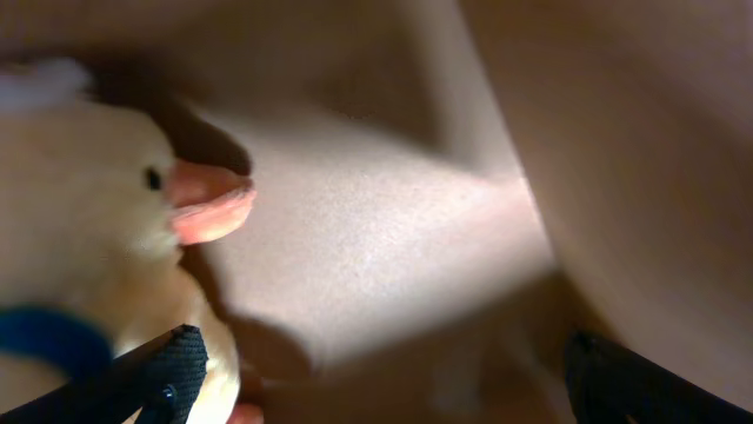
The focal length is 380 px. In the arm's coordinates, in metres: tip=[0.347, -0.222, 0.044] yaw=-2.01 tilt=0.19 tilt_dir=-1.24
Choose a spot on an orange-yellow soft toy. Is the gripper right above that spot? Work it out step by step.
Orange-yellow soft toy: at (106, 201)
Where the gripper would land: (359, 263)
Offset right in the image ~ -0.059 m
Offset up in the image ~ 0.038 m
Image right, in the arm's axes = (cos(yaw), sin(yaw)) = (cos(-2.01), sin(-2.01)) = (-0.425, -0.905)
Image up, in the arm's axes = (-sin(yaw), cos(yaw)) = (0.905, -0.425)
Move = offset right * image right + offset up * image up = -0.059 * (-0.425, -0.905) + 0.038 * (0.905, -0.425) = (0.059, 0.037) m
New position = tip + move = (0.347, -0.222) + (0.059, 0.037) = (0.406, -0.185) m
Distance to move = sqrt(0.059**2 + 0.037**2) = 0.070 m
Lined up (within 0.02 m)? 0.070 >= 0.02, so no
